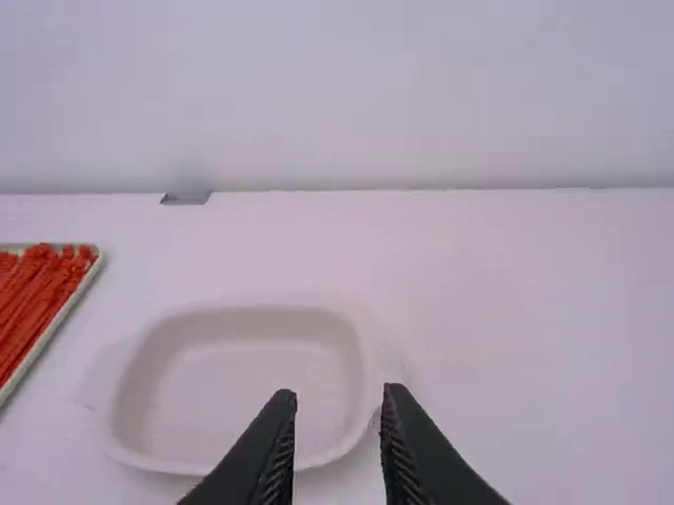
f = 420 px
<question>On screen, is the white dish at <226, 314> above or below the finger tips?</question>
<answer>above</answer>
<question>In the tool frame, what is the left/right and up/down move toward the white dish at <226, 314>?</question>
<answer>3.9 inches left, 5.1 inches down</answer>
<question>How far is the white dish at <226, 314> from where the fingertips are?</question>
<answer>11.3 inches</answer>
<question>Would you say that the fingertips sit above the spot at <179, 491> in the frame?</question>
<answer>yes</answer>
